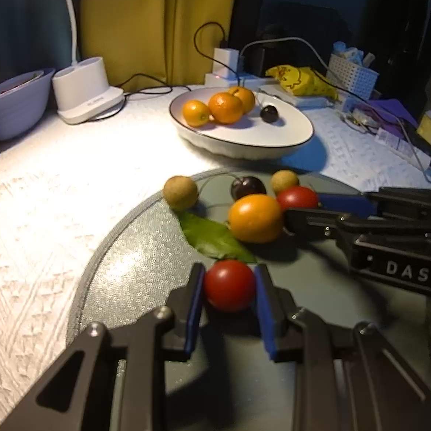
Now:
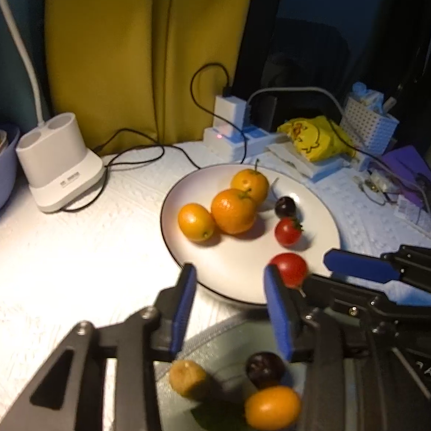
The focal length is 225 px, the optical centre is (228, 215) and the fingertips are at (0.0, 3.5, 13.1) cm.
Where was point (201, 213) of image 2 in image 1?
[200, 105]
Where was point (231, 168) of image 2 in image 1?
[226, 89]
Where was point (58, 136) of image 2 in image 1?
[88, 69]
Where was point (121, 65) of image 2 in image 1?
[141, 21]
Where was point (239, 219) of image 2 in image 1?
[230, 108]
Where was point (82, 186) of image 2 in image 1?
[105, 104]
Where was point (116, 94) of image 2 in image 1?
[136, 44]
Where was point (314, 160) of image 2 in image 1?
[297, 94]
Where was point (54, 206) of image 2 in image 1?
[80, 117]
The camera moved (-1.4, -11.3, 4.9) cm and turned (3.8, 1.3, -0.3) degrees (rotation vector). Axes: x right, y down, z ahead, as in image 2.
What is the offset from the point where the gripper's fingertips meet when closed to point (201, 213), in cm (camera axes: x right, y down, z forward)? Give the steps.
In image 1: (200, 105)
Lens distortion: too large to triangulate
Depth: about 19.7 cm
Right of the camera = (x - centre x) * depth / focal length = (201 - 228) * 19.7 / 225 = -2.4 cm
Down from the camera = (y - centre y) * depth / focal length = (213 - 215) * 19.7 / 225 = -0.2 cm
From the fingertips = (right, down, depth) - fingertips = (-2.4, -0.2, 19.7) - (0.0, 3.5, 13.1) = (-2.4, -3.7, 6.6) cm
Between the fingers? no
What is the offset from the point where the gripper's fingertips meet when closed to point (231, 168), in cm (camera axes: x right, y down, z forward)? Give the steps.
In image 1: (226, 89)
Lens distortion: too large to triangulate
Depth: about 26.5 cm
Right of the camera = (x - centre x) * depth / focal length = (231 - 228) * 26.5 / 225 = 0.4 cm
Down from the camera = (y - centre y) * depth / focal length = (168 - 215) * 26.5 / 225 = -5.5 cm
From the fingertips = (right, down, depth) - fingertips = (0.4, -5.5, 26.5) - (0.0, 3.5, 13.1) = (0.4, -9.0, 13.4) cm
Between the fingers? no
